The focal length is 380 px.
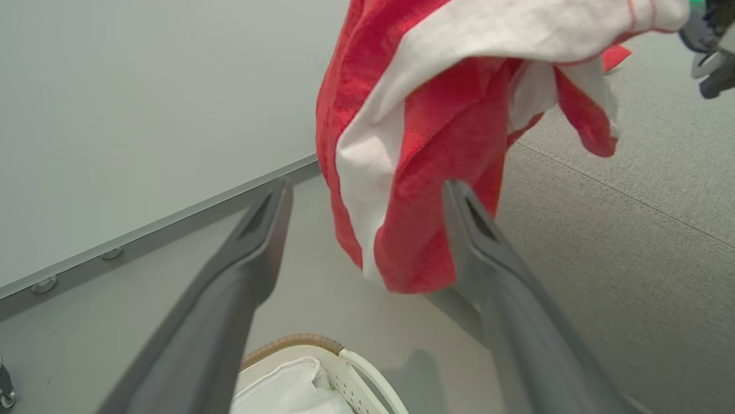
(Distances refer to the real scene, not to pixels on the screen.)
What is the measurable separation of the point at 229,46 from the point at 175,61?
91 mm

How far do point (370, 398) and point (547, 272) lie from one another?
0.796ft

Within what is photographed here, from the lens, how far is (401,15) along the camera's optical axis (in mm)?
138

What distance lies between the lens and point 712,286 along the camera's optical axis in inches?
13.56

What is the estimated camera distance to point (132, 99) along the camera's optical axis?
0.526 metres

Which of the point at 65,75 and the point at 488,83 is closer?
the point at 488,83

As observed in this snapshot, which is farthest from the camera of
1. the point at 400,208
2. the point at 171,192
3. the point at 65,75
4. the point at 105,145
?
the point at 171,192

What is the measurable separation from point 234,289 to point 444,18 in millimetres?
106

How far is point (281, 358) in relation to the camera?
439mm

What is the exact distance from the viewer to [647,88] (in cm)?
47.8

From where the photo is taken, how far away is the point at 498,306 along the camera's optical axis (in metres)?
0.078

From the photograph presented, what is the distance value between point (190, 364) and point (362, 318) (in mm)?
595

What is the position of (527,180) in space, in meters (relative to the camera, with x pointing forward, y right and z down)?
(0.430, 0.182, -0.031)

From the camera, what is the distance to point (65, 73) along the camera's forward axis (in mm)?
451

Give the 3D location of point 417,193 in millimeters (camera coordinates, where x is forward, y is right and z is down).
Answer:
(156, 21, -6)

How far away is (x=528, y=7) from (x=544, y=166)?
13.47 inches

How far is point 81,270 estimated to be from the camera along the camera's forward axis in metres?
0.670

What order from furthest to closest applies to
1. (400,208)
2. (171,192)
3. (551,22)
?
(171,192) → (400,208) → (551,22)

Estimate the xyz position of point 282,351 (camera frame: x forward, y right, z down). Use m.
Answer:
(0.436, -0.096, 0.162)

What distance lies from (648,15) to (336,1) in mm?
671

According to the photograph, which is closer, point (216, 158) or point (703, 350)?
point (703, 350)

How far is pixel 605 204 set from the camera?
38.9 cm

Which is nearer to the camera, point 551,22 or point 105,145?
point 551,22
